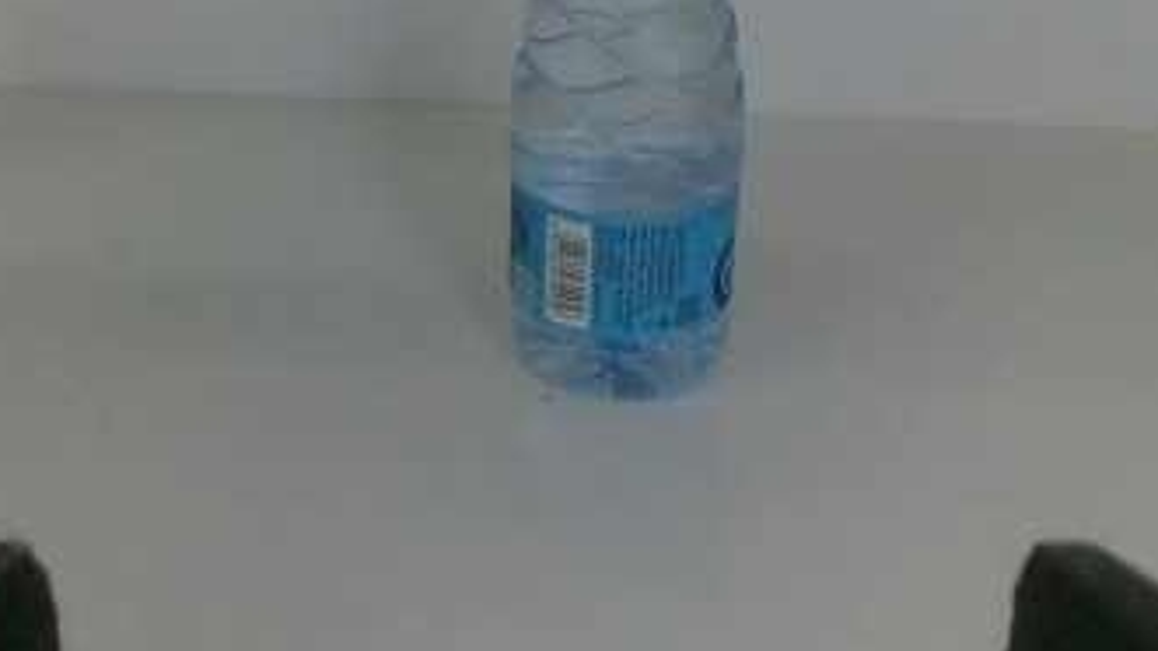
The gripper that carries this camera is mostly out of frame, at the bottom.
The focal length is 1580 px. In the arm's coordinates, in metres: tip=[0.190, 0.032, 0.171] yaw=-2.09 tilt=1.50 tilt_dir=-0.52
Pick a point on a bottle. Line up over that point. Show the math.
Bottle: at (631, 71)
Going straight down, the gripper lands: below the picture
Error right in the picture ≈ 0.039 m
Error up in the picture ≈ 0.293 m
Picture right, in the arm's axes = (cos(yaw), sin(yaw)) = (cos(-2.09), sin(-2.09)) = (-0.496, -0.868)
Picture up, in the arm's axes = (-sin(yaw), cos(yaw)) = (0.868, -0.496)
Move = error right * picture right + error up * picture up = 0.039 * (-0.496, -0.868) + 0.293 * (0.868, -0.496) = (0.235, -0.179) m
Target = tip + move = (0.190, 0.032) + (0.235, -0.179) = (0.425, -0.147) m
Length of the move = sqrt(0.235^2 + (-0.179)^2) = 0.295 m
Lined up before moving (within 0.02 m)? 0.295 >= 0.02, so no
